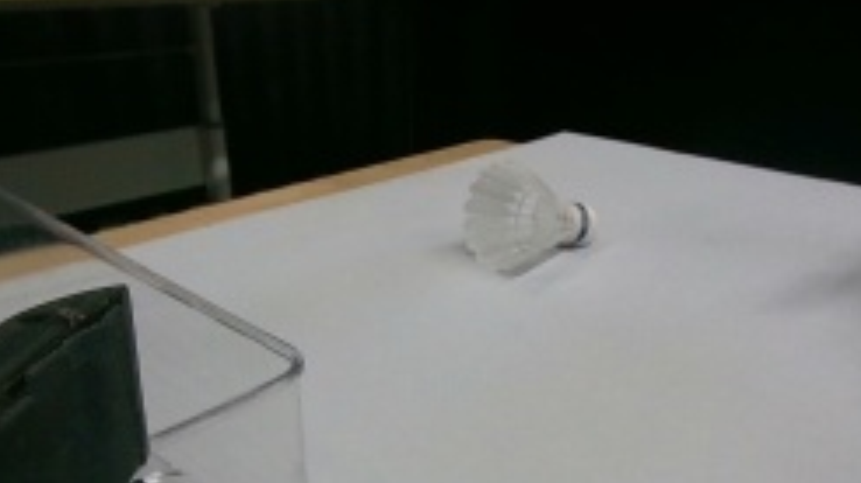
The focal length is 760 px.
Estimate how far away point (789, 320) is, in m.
0.383
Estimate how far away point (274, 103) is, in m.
2.270
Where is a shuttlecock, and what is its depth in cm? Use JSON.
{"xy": [523, 225], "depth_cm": 45.1}
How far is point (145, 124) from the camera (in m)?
2.021
